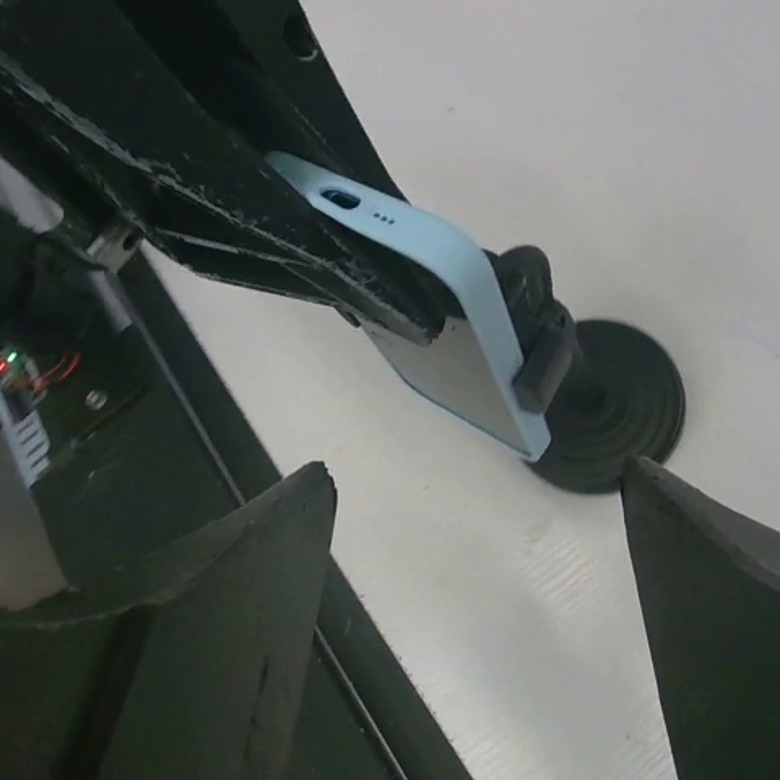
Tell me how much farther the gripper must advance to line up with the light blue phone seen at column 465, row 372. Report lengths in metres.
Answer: 0.054 metres
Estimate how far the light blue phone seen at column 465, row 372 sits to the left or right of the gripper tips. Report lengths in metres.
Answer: left 0.004 metres
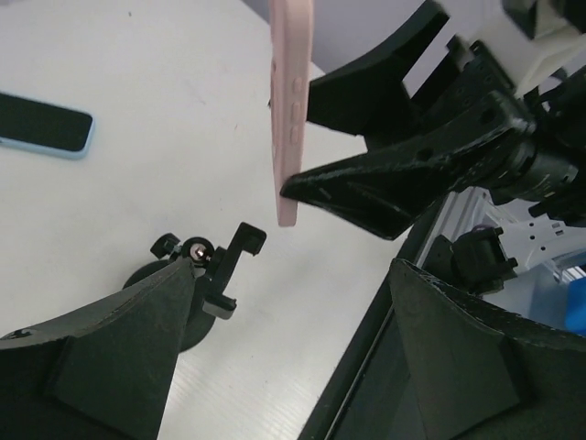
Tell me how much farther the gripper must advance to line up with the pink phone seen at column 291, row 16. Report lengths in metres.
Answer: 0.067 metres
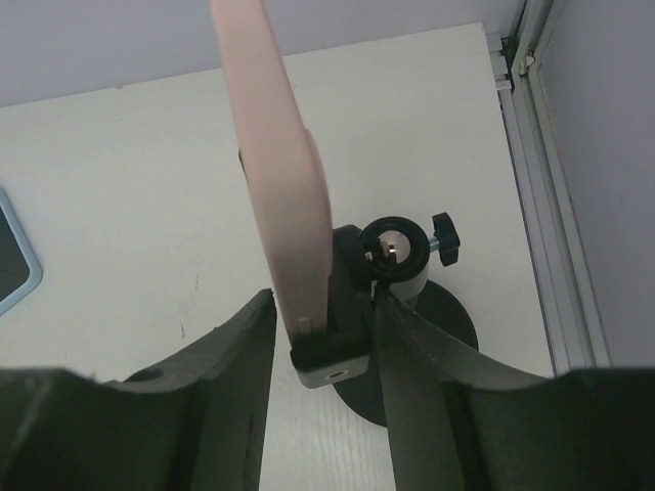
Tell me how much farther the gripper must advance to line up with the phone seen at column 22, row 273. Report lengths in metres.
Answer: 0.145 metres
